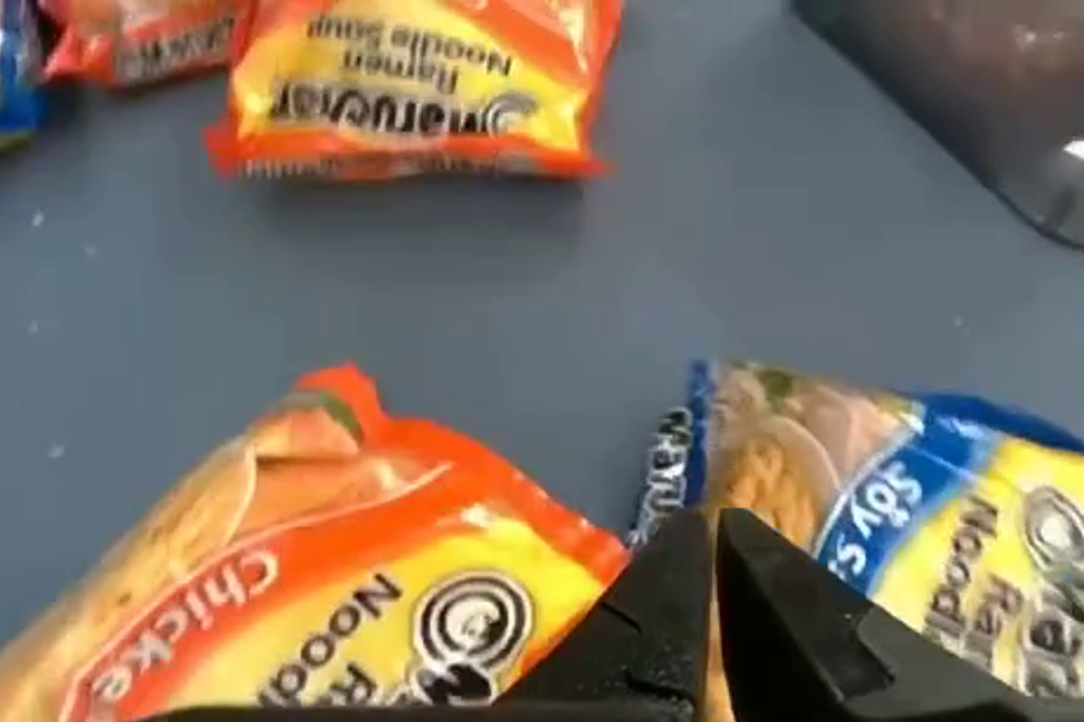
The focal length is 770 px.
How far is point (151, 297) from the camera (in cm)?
23.6
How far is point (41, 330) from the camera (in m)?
0.231
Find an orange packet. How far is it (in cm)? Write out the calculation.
Location: (389, 90)
Edge pixels: (229, 90), (600, 90)
Size in pixels = 600 − 229 = 371 px
Real size ≈ 11.6 cm
Depth = focal length × real size / size in pixels = 770 × 11.6 / 371 = 24.1 cm
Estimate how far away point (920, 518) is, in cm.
15.8
